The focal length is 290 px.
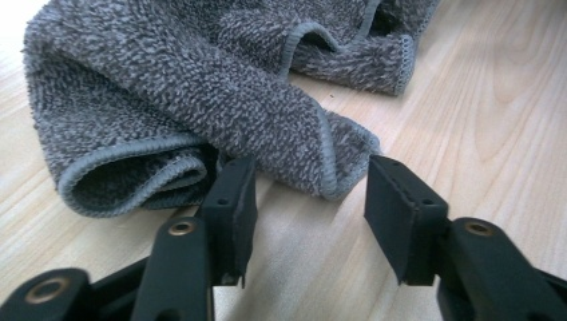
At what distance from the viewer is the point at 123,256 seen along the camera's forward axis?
0.351 ft

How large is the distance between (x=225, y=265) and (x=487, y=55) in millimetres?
194

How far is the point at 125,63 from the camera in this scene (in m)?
0.10

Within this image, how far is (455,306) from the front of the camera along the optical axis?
63 mm

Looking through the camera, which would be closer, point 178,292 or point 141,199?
point 178,292

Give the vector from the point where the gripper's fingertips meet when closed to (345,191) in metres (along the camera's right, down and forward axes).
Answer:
(0.016, 0.006, 0.008)

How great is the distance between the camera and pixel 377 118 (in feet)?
0.48

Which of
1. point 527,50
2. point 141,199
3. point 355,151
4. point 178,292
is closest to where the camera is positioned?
point 178,292

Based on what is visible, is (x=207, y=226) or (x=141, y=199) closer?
(x=207, y=226)

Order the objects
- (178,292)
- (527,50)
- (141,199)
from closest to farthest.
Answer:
(178,292)
(141,199)
(527,50)

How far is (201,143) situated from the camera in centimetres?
11.4

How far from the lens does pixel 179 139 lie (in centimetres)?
10.6

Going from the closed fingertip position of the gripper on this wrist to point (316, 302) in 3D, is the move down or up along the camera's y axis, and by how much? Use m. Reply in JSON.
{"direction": "down", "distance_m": 0.042}

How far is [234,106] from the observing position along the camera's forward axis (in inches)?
4.33

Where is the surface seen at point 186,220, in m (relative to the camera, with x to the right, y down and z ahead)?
(-0.023, 0.014, 0.069)

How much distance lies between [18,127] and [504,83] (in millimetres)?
252

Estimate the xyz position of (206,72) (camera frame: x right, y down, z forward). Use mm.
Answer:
(-29, -33, 109)

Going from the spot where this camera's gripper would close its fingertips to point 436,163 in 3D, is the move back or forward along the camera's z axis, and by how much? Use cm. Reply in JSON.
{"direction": "forward", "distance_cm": 1.9}

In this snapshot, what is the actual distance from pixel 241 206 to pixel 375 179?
43 mm

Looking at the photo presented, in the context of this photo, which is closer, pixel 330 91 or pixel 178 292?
pixel 178 292

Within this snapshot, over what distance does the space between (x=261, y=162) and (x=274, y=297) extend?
1.94 inches

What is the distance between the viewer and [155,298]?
0.05 m

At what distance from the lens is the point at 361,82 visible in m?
0.15

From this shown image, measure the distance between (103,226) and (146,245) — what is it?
20 mm

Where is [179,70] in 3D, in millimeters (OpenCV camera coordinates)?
(-38, -33, 105)

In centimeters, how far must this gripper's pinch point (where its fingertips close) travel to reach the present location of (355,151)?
2.4

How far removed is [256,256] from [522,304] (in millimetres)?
80
